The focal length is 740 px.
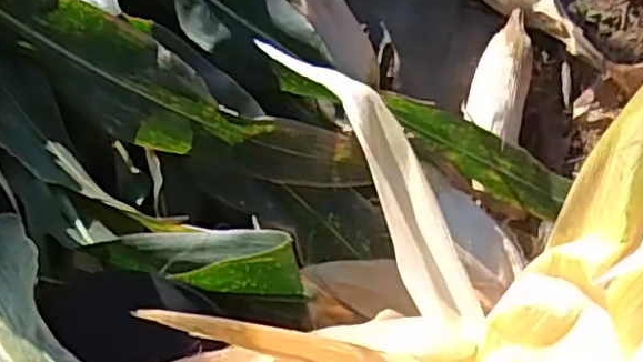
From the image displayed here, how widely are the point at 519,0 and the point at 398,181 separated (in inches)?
25.85

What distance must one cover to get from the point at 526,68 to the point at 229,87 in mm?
396

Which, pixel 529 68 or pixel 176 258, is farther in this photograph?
pixel 529 68

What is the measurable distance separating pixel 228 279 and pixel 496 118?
49.2 cm

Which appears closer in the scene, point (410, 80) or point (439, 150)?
point (439, 150)

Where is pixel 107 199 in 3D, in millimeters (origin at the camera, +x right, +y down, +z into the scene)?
(-178, 15, 618)

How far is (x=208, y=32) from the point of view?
2.499 feet

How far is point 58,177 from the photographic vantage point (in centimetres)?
63.3

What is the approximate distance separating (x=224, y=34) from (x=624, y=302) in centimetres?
55.3

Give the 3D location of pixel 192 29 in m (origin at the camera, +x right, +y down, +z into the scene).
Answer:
(-0.133, -0.157, 0.771)

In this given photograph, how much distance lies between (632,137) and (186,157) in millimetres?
487

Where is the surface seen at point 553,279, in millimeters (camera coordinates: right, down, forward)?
(107, 45, 336)

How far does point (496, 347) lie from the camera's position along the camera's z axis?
34.0 cm

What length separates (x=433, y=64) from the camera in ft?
3.196

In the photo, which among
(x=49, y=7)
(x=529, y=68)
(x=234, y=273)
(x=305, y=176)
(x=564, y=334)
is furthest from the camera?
(x=529, y=68)

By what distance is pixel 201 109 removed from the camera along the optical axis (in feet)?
2.221

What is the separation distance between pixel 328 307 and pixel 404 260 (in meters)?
0.383

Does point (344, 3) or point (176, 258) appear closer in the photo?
point (176, 258)

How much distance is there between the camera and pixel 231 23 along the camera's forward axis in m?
0.759

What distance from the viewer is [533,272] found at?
1.130ft

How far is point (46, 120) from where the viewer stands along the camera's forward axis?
69.4cm

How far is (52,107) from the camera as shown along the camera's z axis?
0.698 metres

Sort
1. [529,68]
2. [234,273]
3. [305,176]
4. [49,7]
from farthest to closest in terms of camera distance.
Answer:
1. [529,68]
2. [305,176]
3. [49,7]
4. [234,273]
